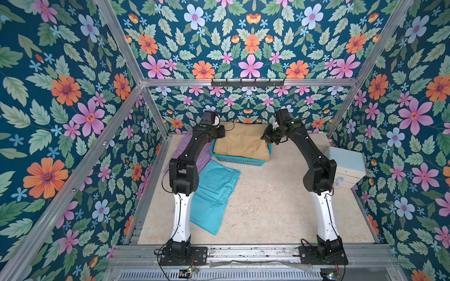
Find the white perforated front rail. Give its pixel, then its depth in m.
(229, 274), 0.713 m
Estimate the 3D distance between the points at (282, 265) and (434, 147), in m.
0.722
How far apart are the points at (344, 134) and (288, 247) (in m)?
0.779
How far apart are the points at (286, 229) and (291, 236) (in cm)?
3.7
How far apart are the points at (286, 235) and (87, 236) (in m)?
0.814
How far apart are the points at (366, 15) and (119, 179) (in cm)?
132.7
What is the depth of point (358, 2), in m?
0.697
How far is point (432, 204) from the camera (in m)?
0.612
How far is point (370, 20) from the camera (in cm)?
74.4
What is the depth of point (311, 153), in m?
0.644
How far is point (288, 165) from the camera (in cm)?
106.7
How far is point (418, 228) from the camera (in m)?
0.657
